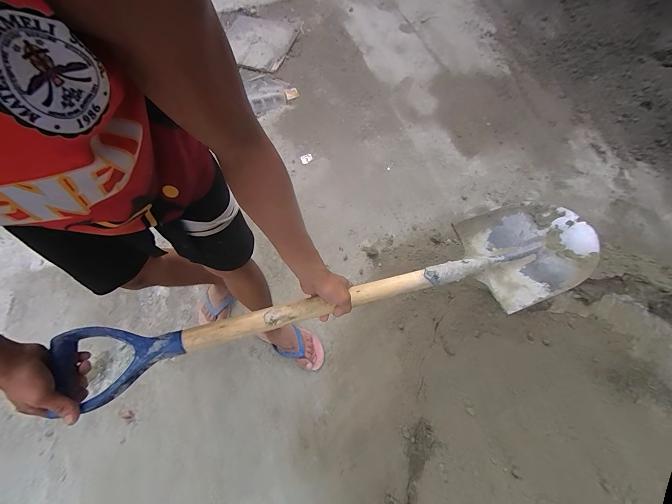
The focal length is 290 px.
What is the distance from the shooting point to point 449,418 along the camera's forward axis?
0.83 m

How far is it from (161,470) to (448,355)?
0.93 metres

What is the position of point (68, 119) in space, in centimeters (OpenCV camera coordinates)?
(-13.7, -6.8, 14.8)

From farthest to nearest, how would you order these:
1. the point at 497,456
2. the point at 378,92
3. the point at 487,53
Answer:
the point at 487,53 → the point at 378,92 → the point at 497,456

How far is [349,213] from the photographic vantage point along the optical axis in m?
1.26

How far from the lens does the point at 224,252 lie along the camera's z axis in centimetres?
58.5

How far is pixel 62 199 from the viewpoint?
0.20 meters

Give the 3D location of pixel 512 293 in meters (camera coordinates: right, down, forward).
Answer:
(0.370, 0.088, 0.606)

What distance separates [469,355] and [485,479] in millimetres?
302

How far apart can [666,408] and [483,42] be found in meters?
2.10

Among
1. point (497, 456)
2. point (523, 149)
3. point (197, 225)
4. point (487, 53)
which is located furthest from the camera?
point (487, 53)

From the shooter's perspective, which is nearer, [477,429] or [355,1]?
[477,429]

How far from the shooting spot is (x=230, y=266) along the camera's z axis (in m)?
0.62

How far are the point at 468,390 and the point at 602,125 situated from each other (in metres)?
1.63

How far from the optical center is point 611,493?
724 millimetres

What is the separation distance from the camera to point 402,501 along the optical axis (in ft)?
2.62

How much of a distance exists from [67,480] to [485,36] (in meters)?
2.96

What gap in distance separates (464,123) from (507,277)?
1.20 meters

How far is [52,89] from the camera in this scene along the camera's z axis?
139mm

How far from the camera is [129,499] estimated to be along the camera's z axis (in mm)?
836

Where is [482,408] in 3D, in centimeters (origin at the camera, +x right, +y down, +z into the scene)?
(40.6, 43.4, 80.3)

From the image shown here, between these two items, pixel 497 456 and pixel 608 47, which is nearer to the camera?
pixel 497 456
